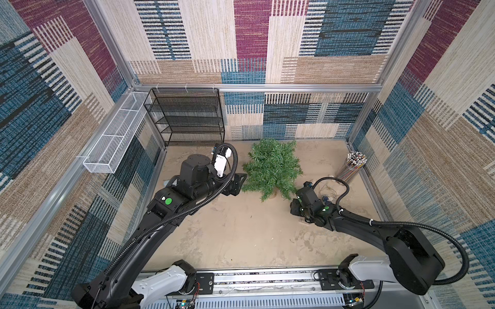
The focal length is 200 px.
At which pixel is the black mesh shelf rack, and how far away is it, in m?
(176, 113), 1.105 m
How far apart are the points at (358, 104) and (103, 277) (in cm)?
125.0
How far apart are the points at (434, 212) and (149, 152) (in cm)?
133.5
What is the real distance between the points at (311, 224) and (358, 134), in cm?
66.5
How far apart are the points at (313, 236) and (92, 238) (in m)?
0.868
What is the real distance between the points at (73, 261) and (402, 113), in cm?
135.3
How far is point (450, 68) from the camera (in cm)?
63.8
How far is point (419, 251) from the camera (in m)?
0.464
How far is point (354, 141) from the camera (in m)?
1.240
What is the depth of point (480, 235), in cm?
57.0
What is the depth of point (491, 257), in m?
0.549
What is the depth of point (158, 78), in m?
0.940
